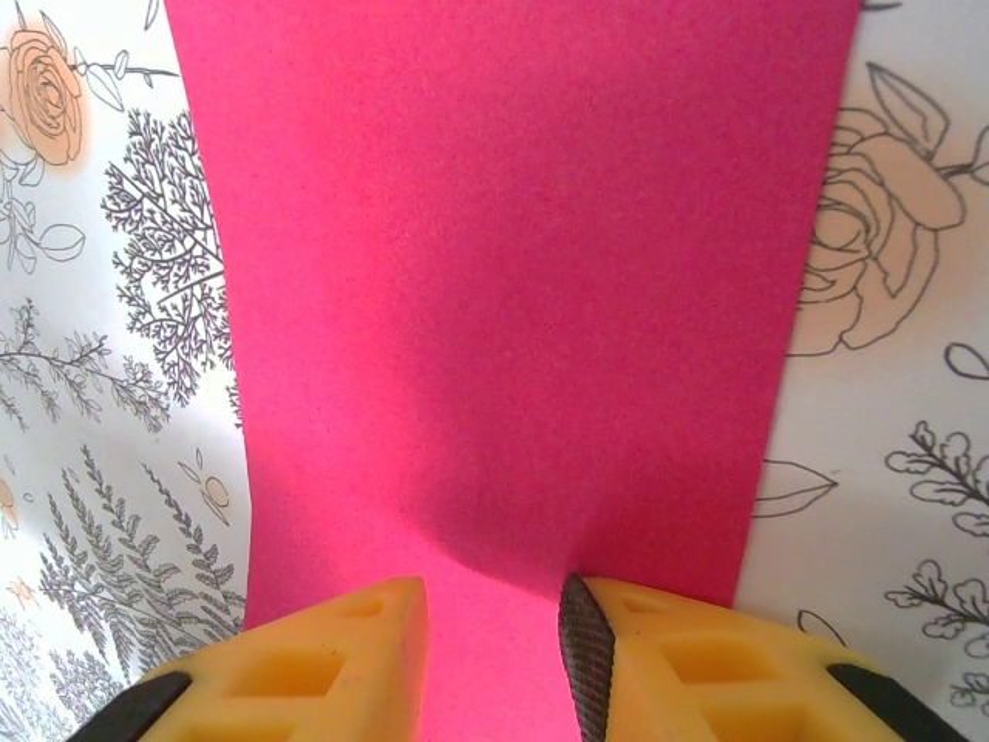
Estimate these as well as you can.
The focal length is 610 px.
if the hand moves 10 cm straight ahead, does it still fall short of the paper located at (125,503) no
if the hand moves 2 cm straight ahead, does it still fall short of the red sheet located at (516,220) no
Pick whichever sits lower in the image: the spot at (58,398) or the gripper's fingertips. the gripper's fingertips
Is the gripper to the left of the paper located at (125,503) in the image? no
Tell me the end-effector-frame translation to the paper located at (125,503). left 10.0 cm / down 2.7 cm / forward 6.0 cm
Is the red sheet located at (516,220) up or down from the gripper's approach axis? up
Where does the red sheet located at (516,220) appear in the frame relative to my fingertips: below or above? above
